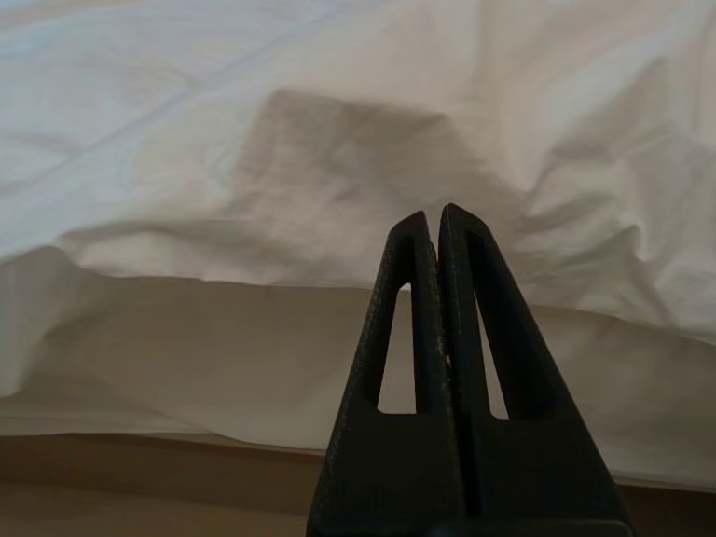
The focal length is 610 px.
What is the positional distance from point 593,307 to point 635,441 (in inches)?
5.52

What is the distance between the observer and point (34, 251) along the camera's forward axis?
0.248m

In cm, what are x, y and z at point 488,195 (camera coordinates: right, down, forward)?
(6.3, -3.6, 29.0)

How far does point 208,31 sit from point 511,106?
1.002 feet

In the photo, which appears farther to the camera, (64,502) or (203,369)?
(64,502)

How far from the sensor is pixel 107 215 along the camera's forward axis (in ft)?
0.806

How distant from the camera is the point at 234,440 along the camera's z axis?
486 mm

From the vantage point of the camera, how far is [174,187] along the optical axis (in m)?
0.251

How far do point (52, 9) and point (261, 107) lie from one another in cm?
38.0

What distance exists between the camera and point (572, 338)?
368 millimetres

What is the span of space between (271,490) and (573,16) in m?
0.603

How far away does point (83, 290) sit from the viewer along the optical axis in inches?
11.70

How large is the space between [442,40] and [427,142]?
0.199 ft

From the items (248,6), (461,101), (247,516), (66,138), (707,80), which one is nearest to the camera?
(461,101)

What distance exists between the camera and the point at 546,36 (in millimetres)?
327

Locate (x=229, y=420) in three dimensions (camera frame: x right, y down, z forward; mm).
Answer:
(-101, 120, 487)

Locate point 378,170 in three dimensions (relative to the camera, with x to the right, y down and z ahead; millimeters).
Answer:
(10, -47, 286)

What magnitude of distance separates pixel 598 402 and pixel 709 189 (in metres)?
0.161

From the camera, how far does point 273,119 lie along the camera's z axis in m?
0.262

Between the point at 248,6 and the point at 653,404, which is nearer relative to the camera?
the point at 653,404

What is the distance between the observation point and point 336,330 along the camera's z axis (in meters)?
0.416

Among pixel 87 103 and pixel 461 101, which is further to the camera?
pixel 87 103

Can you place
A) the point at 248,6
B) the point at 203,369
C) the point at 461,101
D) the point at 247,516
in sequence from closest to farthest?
the point at 461,101, the point at 203,369, the point at 248,6, the point at 247,516
